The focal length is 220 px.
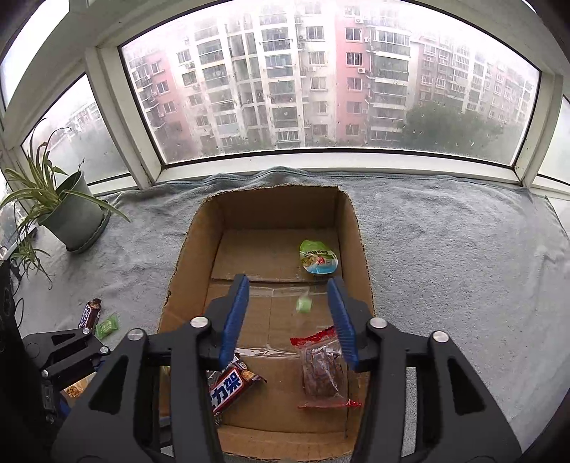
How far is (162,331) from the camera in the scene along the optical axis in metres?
0.15

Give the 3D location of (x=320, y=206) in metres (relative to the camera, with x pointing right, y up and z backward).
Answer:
(0.042, 0.023, -0.261)

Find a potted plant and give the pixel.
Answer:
(71, 214)

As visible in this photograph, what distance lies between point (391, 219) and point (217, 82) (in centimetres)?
34.0

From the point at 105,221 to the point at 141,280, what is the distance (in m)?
0.21

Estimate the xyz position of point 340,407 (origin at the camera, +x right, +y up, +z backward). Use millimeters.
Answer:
(41, -136, -119)

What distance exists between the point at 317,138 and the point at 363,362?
1.173 feet

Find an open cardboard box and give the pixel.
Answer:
(185,249)

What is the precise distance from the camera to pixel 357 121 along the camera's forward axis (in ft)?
1.07

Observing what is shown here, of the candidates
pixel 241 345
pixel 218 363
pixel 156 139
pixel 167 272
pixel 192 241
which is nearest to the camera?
pixel 218 363

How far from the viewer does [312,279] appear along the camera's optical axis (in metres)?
0.23

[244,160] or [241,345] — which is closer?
[241,345]

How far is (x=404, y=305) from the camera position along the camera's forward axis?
0.20 m

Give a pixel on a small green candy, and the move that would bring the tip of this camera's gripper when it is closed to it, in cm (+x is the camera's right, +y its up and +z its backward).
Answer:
(304,305), offset (1.8, -4.7, -8.8)

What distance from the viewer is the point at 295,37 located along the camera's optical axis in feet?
0.75

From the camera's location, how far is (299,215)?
0.27 metres

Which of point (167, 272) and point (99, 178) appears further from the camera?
point (99, 178)

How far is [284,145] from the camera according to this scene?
374 mm

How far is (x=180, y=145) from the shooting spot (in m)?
0.38

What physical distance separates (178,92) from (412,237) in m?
0.43
